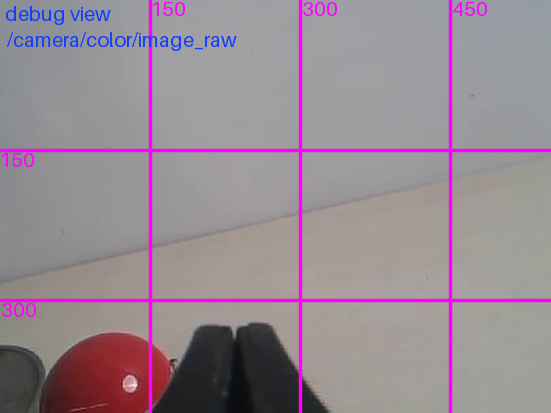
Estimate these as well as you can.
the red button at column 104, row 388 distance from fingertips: 13 in
